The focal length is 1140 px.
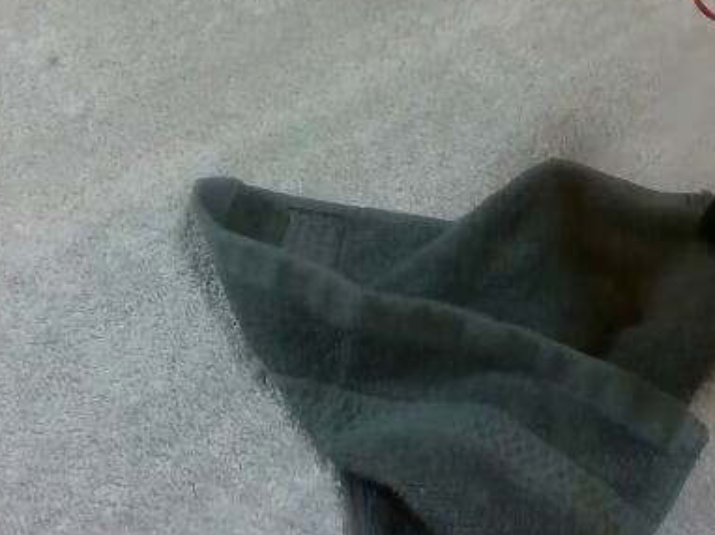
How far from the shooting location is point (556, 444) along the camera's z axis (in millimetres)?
409

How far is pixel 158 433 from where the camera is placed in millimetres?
418

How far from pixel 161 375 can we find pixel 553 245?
0.549 ft

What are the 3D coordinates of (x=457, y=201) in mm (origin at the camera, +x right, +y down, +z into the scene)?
(45, -30, 508)

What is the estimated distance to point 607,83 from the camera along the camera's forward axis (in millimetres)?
572

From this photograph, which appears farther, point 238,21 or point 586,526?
point 238,21

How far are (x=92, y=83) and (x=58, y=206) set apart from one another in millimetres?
76

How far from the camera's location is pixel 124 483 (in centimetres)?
40.4

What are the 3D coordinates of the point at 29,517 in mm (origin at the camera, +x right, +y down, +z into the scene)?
(-109, 84, 393)

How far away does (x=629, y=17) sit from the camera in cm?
61.0

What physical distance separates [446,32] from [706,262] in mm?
186

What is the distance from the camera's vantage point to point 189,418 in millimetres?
423

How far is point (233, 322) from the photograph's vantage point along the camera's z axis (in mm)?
453

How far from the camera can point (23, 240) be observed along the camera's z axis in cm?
46.8

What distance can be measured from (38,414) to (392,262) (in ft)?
0.486

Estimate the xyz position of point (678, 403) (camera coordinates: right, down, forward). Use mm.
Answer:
(125, 53, 436)

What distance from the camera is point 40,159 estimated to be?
497 mm

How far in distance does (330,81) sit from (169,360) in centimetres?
17.6

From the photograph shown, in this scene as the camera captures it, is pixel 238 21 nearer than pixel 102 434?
No
